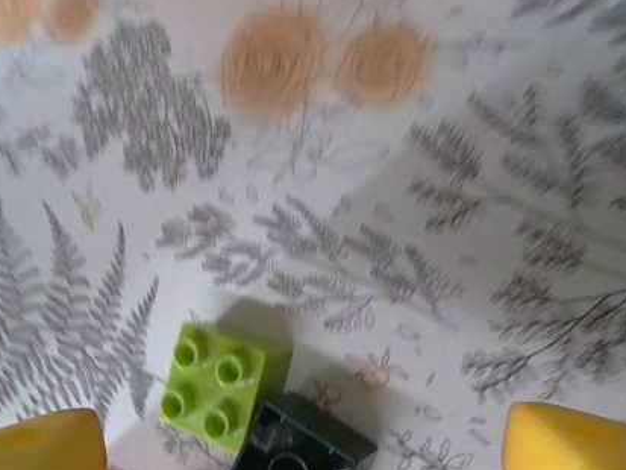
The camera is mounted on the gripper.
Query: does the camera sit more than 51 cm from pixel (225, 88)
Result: No.
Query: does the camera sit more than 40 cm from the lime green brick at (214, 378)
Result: No.
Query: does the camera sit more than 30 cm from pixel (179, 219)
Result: No.
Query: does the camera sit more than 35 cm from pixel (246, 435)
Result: No.
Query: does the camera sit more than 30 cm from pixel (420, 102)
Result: No.
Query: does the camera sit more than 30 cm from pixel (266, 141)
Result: No.
